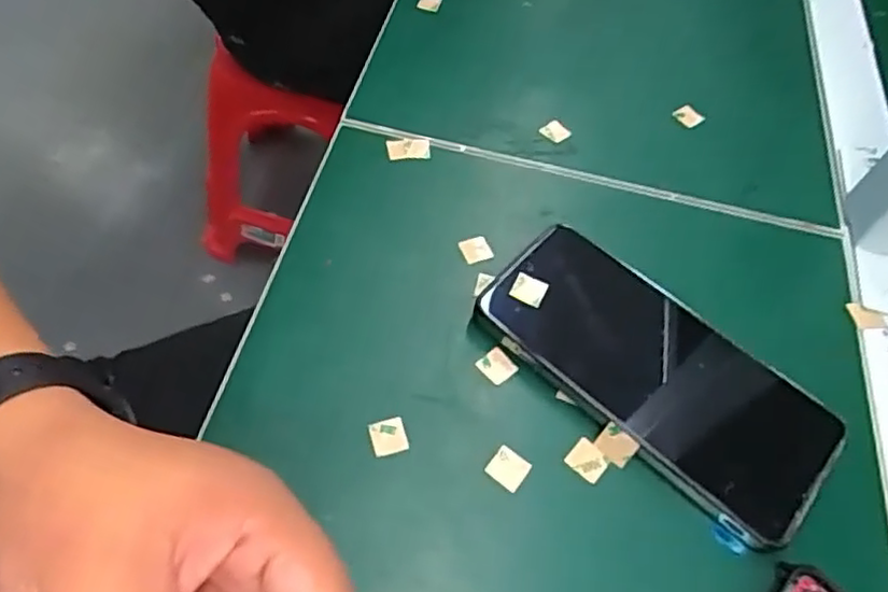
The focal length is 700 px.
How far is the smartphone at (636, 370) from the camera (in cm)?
33.0
